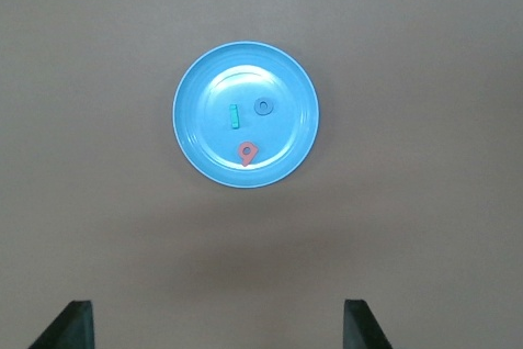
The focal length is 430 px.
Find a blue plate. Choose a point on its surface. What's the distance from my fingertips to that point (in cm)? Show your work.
Where the fingertips would meet: pixel (220, 309), depth ≈ 16.4 cm
Blue plate: pixel (247, 104), depth ≈ 58.9 cm
Forward = object depth − fingertip depth = 58.9 − 16.4 = 42.5 cm
Right of the fingertips ≈ 1.1 cm
Down from the fingertips ≈ -12.3 cm
Straight-line distance = √(forward² + right² + down²) = √(42.5² + 1.1² + (-12.3)²) = 44.3 cm
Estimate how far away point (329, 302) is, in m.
0.625
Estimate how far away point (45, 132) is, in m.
0.598
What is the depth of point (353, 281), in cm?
62.2
